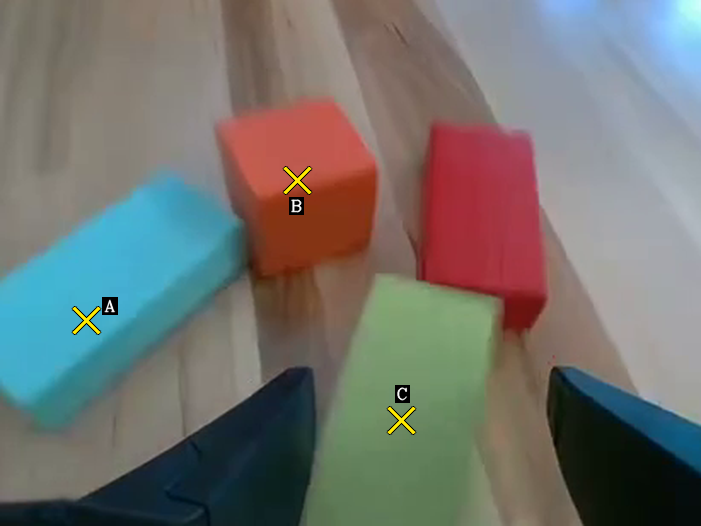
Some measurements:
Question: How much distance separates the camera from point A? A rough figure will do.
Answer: Approx. 5 inches

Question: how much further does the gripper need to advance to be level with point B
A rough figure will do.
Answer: Approx. 1 inch

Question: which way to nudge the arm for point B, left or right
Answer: Left

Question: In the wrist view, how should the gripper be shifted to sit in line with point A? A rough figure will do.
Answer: 3 inches to the left, 0 inches up

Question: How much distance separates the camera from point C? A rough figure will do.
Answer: Approx. 4 inches

